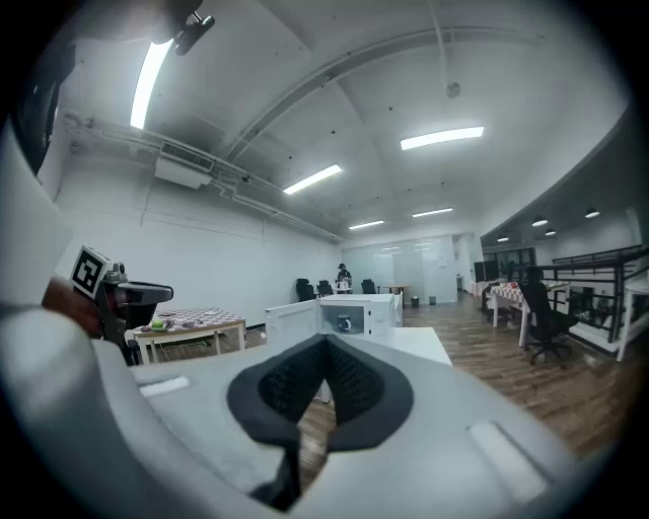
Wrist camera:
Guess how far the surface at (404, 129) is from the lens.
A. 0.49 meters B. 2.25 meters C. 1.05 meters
B

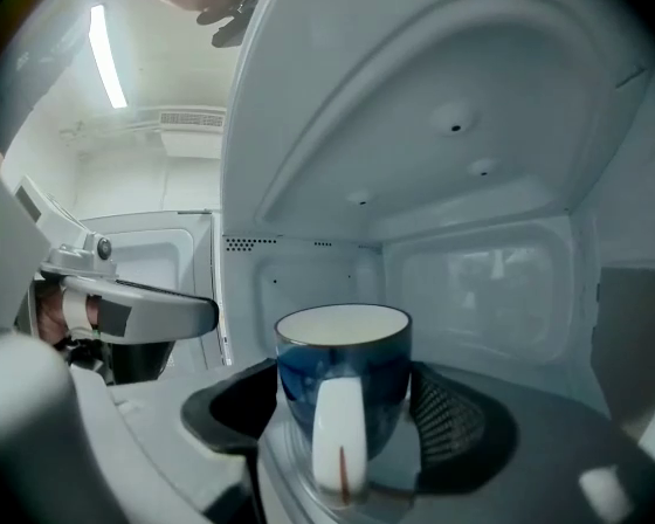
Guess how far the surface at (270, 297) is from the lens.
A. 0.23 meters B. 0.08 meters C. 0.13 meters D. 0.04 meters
A

